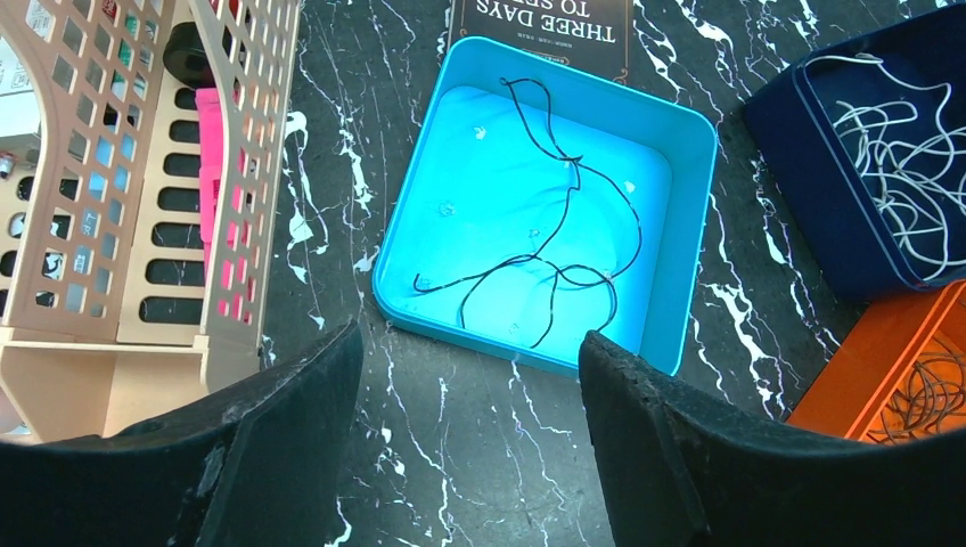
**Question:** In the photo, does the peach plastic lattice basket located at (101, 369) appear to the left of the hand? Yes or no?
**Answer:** Yes.

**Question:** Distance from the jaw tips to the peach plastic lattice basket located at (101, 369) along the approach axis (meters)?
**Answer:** Roughly 0.054 m.

